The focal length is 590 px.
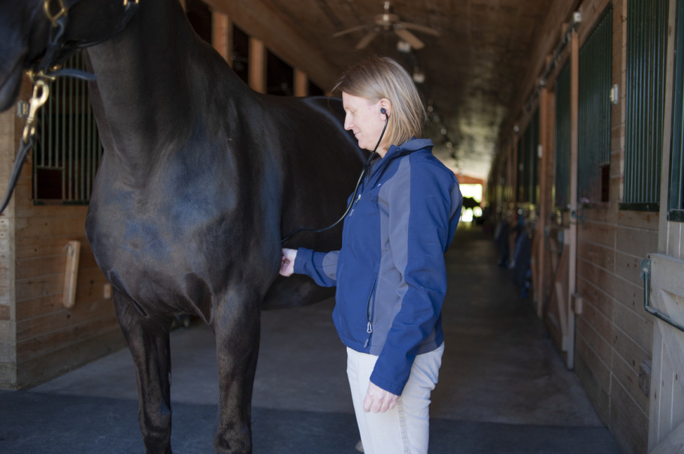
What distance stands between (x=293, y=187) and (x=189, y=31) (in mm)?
619

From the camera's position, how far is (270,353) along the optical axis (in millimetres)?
4004

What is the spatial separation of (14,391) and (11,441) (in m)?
0.71

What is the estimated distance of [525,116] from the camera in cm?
809

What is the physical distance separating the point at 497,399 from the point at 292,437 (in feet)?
3.85

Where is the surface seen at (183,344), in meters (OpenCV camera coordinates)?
(-1.12, 0.84, 4.18)

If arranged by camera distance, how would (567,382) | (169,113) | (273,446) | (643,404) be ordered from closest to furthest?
(169,113) < (643,404) < (273,446) < (567,382)

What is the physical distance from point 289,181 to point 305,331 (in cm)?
281

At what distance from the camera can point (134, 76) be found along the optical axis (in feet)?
4.75

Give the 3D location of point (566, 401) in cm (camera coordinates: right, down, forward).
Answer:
(118, 91, 309)

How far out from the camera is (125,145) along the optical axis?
61.3 inches

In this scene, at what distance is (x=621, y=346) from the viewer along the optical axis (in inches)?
96.8

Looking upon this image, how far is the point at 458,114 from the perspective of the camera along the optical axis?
13820 millimetres

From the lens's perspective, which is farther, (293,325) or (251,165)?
(293,325)

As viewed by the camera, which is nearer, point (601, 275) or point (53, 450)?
point (53, 450)

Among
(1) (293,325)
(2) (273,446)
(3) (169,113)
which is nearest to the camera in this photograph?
(3) (169,113)

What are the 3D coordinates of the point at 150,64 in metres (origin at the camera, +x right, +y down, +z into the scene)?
(-0.48, -0.41, 1.49)

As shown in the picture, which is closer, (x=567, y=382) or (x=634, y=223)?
(x=634, y=223)

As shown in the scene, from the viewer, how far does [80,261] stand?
11.9ft

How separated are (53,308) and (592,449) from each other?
2.92 meters

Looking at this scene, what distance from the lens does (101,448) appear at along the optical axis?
96.1 inches

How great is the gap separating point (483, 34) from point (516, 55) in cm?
118

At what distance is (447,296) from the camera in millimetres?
6430
